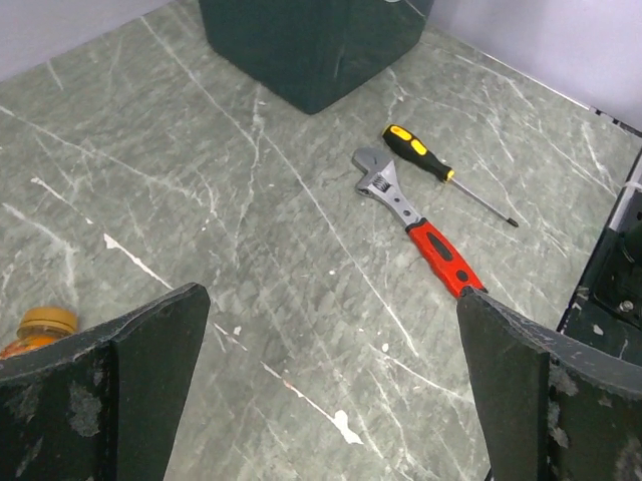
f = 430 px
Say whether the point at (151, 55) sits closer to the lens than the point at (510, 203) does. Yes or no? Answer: no
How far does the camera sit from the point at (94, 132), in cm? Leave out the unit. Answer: 53.1
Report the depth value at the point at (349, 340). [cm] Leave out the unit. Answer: 41.7
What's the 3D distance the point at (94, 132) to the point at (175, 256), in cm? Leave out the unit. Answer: 20.4
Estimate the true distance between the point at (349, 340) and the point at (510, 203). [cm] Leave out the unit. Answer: 27.2
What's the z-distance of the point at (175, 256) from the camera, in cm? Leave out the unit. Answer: 45.1
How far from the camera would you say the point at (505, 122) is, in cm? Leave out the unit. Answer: 60.2
